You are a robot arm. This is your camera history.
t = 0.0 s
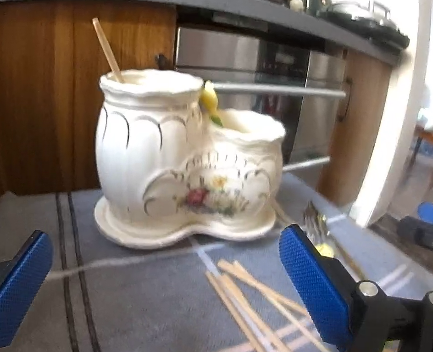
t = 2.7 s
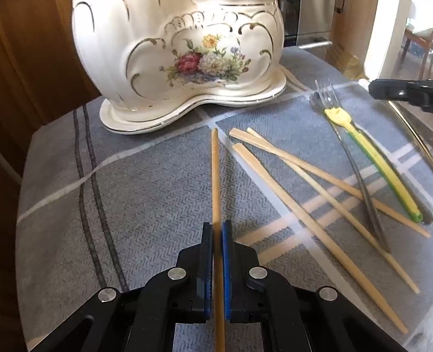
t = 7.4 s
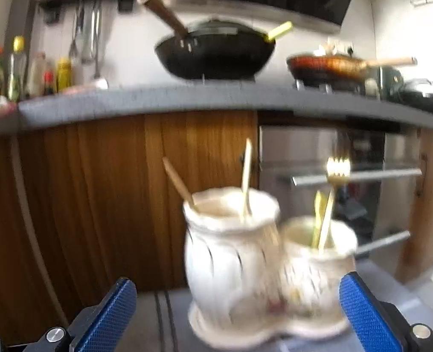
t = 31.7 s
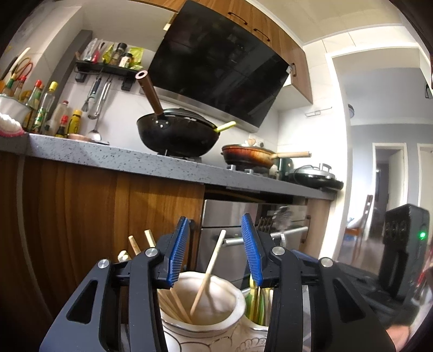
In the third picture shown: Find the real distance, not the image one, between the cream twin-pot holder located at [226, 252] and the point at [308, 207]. 431 mm
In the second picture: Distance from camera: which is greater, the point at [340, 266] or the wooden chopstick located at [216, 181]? the wooden chopstick located at [216, 181]
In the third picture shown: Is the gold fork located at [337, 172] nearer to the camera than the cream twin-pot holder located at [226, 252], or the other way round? the cream twin-pot holder
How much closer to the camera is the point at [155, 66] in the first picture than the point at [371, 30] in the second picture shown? 282 mm
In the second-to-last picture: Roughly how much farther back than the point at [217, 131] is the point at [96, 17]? 300 mm
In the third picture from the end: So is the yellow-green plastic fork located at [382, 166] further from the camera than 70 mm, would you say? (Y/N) Y
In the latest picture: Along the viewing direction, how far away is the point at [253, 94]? 1028 mm
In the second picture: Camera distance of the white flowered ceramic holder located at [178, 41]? 133 mm
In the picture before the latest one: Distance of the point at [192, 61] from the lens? 641 mm
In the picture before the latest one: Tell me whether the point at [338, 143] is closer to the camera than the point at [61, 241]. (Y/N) N
